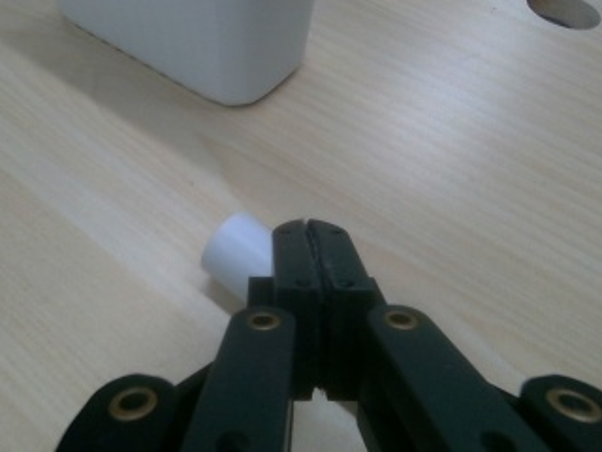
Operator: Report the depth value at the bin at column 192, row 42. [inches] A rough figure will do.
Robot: The distance from the camera to the bin at column 192, row 42 comes out to 7 inches.
